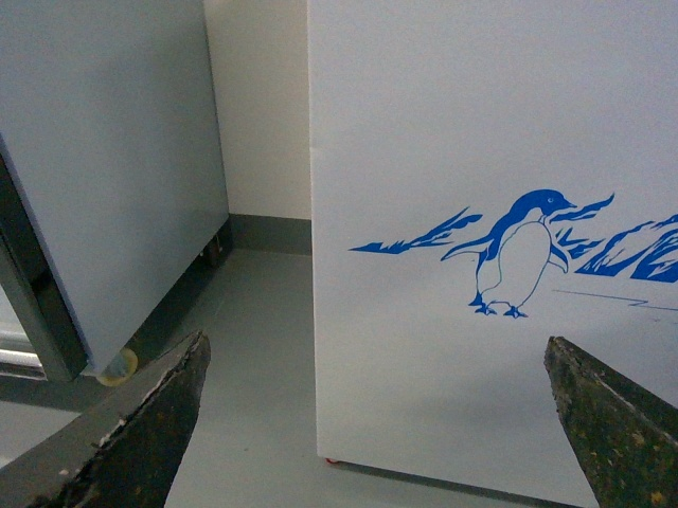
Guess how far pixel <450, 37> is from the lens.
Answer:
Around 292 millimeters.
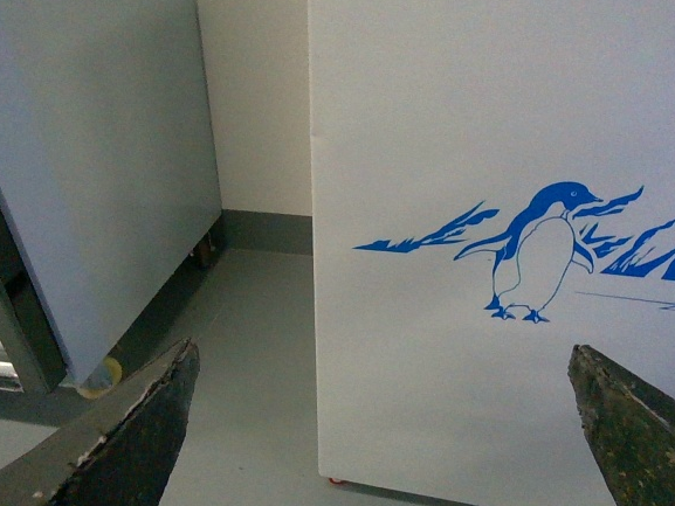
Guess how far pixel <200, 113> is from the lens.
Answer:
Around 916 millimeters.
